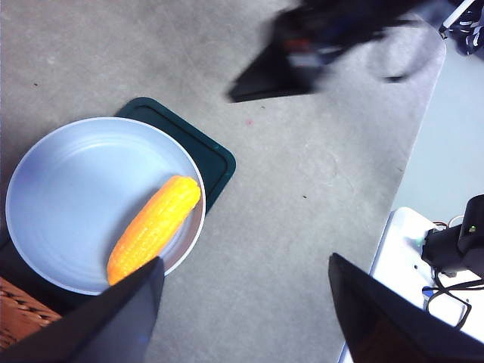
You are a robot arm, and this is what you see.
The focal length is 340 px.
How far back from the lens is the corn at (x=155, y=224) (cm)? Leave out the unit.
36.5

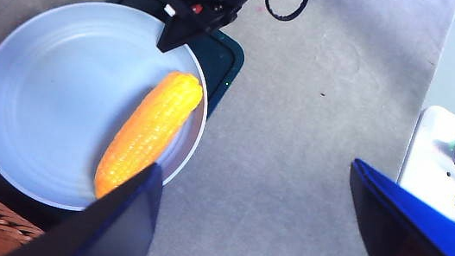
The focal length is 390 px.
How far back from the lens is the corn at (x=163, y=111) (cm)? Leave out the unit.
37.4

